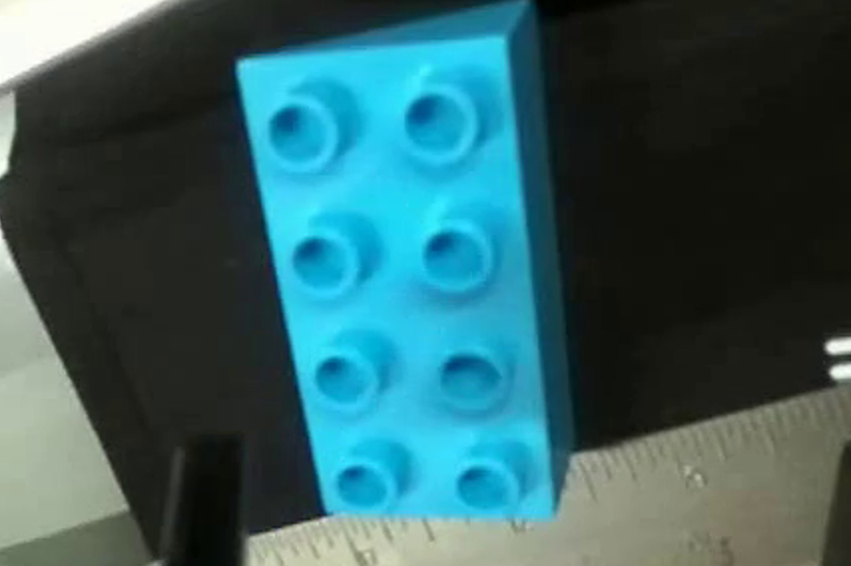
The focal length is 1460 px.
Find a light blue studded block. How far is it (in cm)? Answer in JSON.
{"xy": [391, 114], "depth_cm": 17.0}
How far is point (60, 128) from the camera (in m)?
0.203
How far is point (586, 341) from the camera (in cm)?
19.6
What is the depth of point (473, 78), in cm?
16.6
